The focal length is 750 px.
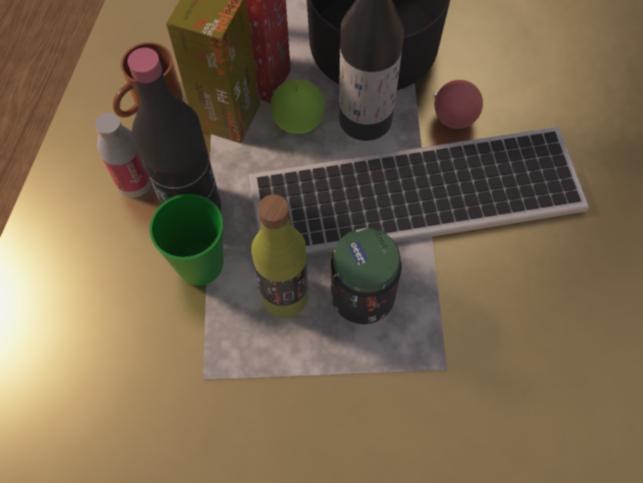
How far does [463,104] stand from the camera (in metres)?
1.006

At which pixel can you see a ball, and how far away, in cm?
[458,104], 100.7 cm

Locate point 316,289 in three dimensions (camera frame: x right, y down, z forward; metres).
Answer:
(-0.007, 0.061, 0.954)

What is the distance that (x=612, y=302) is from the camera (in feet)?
3.103

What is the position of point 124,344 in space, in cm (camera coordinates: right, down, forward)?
(-24.2, 12.6, 92.7)

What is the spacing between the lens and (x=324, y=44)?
40.99 inches

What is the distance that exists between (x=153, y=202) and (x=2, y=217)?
1235 mm

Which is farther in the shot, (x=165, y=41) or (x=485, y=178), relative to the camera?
(x=165, y=41)

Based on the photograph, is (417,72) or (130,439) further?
(417,72)

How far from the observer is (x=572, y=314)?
0.939 metres

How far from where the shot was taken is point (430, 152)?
3.354 feet

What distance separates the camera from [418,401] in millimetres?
893

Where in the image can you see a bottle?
(169, 135)

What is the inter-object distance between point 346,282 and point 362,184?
20.7 centimetres

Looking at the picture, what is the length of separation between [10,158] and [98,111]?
1.210 metres

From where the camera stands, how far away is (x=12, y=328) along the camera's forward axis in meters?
0.937

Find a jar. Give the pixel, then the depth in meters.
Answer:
(365, 275), 0.837 meters

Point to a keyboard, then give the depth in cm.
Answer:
(428,189), 99.7 cm

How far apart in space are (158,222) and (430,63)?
0.466m

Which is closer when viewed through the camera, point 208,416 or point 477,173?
point 208,416

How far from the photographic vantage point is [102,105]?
108.4 cm
